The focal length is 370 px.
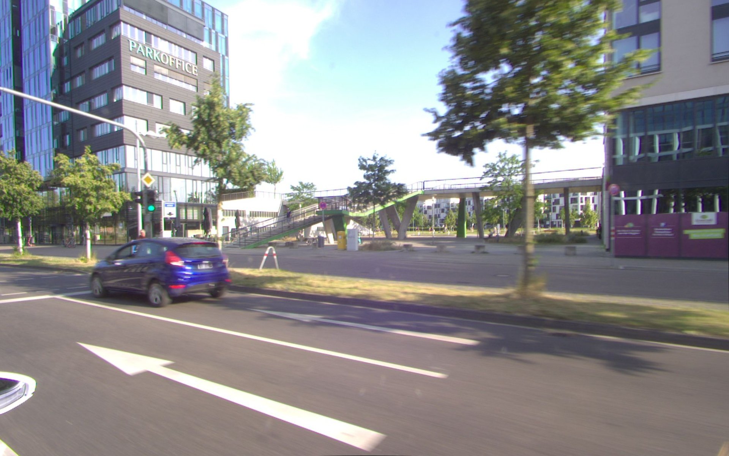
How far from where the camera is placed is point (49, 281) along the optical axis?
39.8ft

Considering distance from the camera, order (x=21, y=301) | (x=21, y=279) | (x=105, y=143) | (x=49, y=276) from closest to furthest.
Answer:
(x=21, y=301) → (x=21, y=279) → (x=49, y=276) → (x=105, y=143)

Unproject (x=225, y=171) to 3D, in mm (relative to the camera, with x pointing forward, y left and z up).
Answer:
(12056, 4508, 1964)

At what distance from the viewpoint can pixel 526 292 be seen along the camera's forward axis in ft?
24.9

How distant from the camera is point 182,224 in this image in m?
47.4

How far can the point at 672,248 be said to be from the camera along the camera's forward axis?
1676 centimetres

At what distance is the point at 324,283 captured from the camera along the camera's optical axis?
10335mm

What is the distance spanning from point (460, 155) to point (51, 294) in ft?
35.8

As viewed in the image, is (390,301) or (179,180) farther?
(179,180)

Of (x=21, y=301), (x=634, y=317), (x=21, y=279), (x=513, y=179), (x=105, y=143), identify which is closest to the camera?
(x=634, y=317)

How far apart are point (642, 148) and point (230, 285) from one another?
61.9ft

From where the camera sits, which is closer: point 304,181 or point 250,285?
point 250,285

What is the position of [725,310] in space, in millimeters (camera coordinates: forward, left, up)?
(7787, -7529, -1515)

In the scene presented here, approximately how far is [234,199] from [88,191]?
135ft

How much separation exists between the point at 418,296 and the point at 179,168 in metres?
48.4

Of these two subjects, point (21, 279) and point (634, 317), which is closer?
point (634, 317)

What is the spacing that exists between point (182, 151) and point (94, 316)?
6735mm

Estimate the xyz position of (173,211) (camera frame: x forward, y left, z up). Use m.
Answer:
(18.06, 9.27, 1.10)

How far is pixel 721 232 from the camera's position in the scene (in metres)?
15.9

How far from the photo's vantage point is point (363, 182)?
2973 centimetres

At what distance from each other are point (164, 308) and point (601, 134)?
977 cm

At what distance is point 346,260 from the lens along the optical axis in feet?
66.8

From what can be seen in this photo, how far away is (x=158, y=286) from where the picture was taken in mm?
7962
